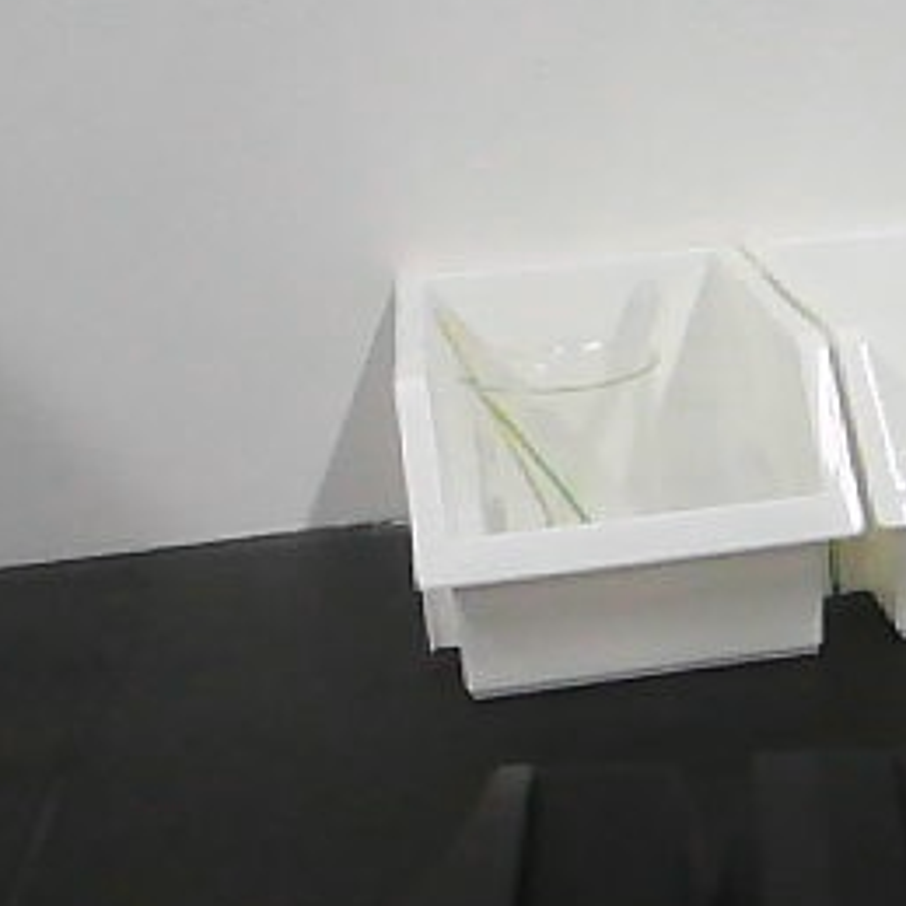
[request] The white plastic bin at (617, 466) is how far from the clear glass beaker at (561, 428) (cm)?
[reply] approximately 3.3cm
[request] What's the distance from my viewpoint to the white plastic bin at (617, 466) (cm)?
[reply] approximately 69.0cm
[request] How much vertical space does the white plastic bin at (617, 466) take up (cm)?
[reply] approximately 11.2cm
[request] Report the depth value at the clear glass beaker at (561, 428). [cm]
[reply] approximately 66.9cm
